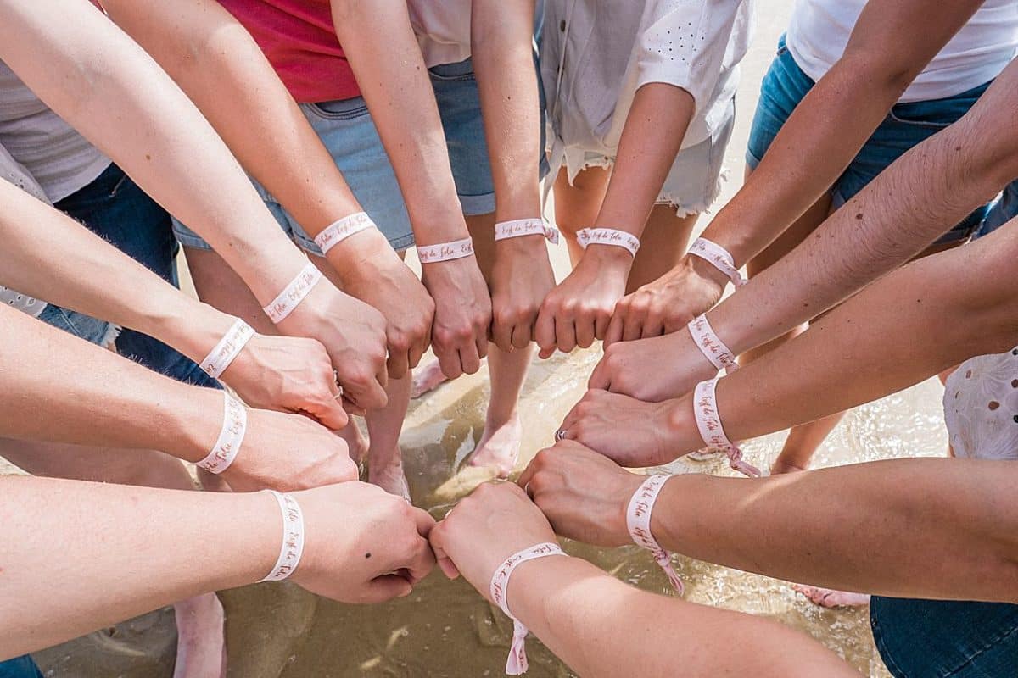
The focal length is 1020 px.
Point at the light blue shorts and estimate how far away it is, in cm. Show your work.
Position in the image: (377, 169)
Opposite edges: (179, 236), (482, 126)
Apparent size = √((482 − 179)² + (236 − 126)²) = 322 px
Actual size ≈ 34.8 cm
Distance = focal length × actual size / apparent size = 1020 × 34.8 / 322 = 110.2 cm
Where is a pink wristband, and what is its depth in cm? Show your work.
Position in the image: (643, 525)
Opposite edges: (640, 486), (680, 595)
Apparent size = √((680 − 640)² + (595 − 486)²) = 116 px
Actual size ≈ 10.3 cm
Distance = focal length × actual size / apparent size = 1020 × 10.3 / 116 = 90.6 cm
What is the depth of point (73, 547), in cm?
71.4
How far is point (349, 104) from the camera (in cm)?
105.7
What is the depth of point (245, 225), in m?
0.950
